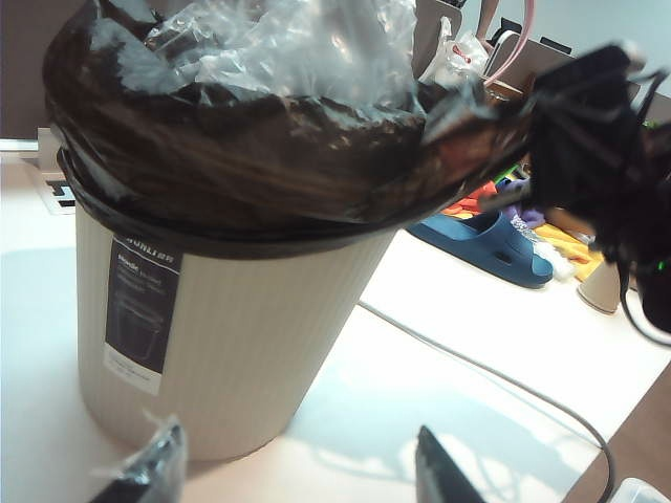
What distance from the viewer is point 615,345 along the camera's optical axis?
0.747 m

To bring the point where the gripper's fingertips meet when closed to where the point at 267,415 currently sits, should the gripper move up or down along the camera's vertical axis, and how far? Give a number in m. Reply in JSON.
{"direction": "down", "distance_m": 0.085}

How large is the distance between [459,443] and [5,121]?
651mm

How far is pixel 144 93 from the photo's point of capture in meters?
0.206

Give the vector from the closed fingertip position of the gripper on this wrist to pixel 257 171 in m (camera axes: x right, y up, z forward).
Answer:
(-0.029, 0.074, 0.114)

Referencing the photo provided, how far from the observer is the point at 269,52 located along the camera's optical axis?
0.850 feet

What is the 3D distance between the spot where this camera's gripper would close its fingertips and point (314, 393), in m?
0.376

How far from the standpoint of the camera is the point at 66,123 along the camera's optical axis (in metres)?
0.223

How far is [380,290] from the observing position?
0.650m

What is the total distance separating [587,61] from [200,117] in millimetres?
299

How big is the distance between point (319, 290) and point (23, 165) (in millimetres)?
531

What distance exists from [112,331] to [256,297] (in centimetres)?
10.4

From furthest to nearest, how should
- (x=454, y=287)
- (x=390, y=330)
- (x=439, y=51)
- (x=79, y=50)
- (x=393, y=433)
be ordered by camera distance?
1. (x=439, y=51)
2. (x=454, y=287)
3. (x=390, y=330)
4. (x=393, y=433)
5. (x=79, y=50)

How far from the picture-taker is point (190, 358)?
293 millimetres

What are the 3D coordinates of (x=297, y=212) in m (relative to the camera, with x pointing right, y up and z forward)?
(-0.022, 0.019, 0.225)

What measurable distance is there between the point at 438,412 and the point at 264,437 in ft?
0.646

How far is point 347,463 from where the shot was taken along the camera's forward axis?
40.6 centimetres

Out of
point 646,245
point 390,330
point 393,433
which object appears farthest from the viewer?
point 390,330

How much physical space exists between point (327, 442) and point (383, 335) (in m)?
0.177

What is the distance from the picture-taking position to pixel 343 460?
1.332ft

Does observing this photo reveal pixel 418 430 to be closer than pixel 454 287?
Yes

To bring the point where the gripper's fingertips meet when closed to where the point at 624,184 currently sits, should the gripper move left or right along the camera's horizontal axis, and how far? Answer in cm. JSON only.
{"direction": "right", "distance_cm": 18.7}

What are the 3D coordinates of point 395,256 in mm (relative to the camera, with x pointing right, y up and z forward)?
(81, -5, 747)

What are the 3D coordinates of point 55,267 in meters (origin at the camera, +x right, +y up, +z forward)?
(-0.291, -0.015, 0.481)

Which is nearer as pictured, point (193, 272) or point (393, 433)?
point (193, 272)

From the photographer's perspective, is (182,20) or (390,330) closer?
(182,20)

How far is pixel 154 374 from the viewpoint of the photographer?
1.005 feet
